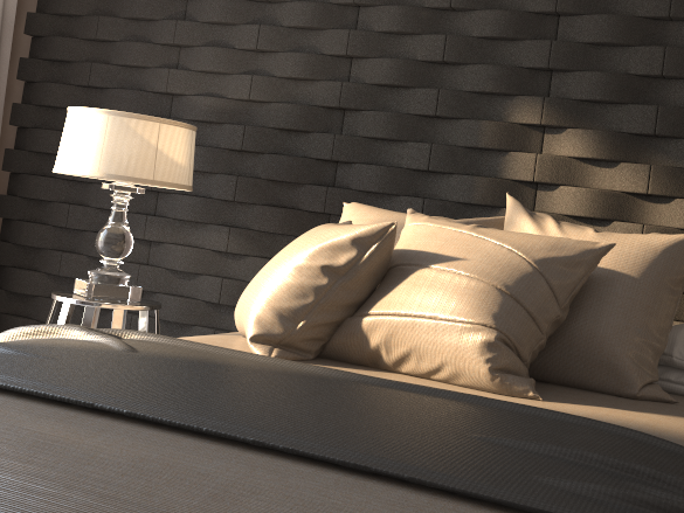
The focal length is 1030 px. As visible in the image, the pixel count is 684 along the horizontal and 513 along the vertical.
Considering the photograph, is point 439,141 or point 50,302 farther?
point 50,302

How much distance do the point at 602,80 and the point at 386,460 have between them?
2121 mm

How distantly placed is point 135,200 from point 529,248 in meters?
2.18

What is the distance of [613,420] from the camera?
87.9 inches

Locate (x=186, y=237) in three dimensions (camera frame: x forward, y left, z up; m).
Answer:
(4.21, 0.61, 0.08)

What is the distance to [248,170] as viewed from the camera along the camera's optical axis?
13.4 feet

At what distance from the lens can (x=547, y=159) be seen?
3455 mm

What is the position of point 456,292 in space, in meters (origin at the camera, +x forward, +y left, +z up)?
(2.51, -0.28, -0.09)

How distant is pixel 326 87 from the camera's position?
3.89 meters

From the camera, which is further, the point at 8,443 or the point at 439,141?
the point at 439,141

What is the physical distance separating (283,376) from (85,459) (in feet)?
1.98

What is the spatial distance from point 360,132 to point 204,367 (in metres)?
1.78

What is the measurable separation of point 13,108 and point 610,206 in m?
2.67

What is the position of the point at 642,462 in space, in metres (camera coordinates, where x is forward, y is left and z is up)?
(1.80, -0.53, -0.36)

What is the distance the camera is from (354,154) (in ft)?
12.6

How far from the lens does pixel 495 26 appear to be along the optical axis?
3557 mm

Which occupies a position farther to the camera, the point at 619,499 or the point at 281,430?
the point at 281,430

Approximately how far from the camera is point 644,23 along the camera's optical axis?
332 centimetres

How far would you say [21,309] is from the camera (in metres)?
4.59

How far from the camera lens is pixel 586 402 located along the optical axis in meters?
2.43

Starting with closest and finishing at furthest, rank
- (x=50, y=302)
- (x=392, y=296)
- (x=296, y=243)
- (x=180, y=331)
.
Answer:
(x=392, y=296)
(x=296, y=243)
(x=180, y=331)
(x=50, y=302)

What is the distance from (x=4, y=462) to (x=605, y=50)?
243cm

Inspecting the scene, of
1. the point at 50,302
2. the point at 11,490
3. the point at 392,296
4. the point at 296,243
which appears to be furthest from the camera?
the point at 50,302
